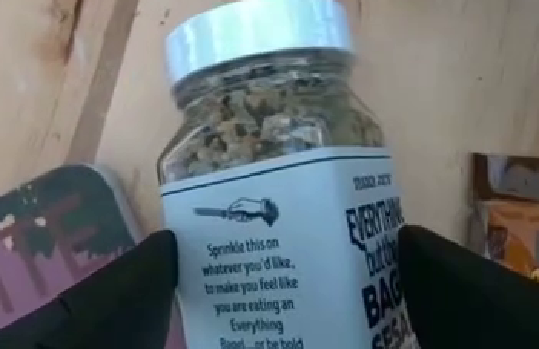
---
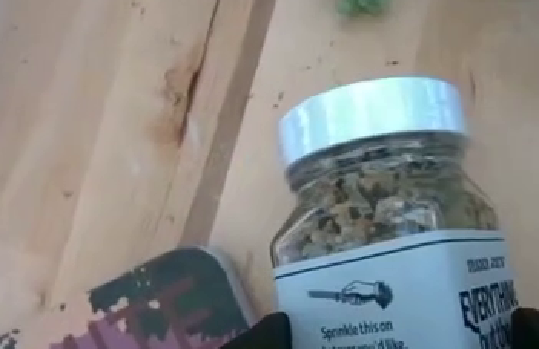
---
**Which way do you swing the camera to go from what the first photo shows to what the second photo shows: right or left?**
Left

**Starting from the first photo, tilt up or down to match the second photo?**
Up

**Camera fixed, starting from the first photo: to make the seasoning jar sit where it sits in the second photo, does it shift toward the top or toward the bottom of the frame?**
Toward the bottom

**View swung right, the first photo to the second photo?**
No

